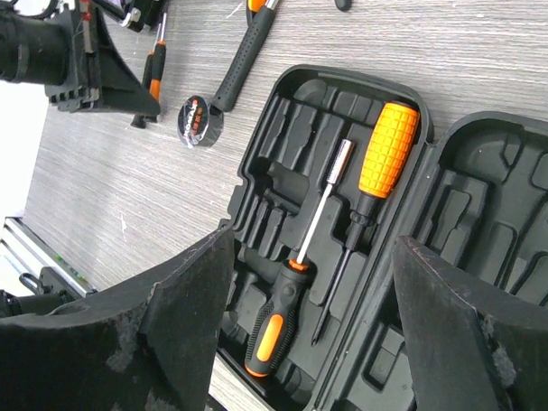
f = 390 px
### Would a person facing the camera see the small screwdriver @ (274, 330) to the left of the fat orange handle @ (393, 135)? Answer in JSON.
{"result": "no"}

### Suppose a coordinate system puts the fat orange handle @ (393, 135) at a lower x than the small screwdriver @ (274, 330). Toward which image side, left or right, does x increase? Answer in JSON.
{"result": "left"}

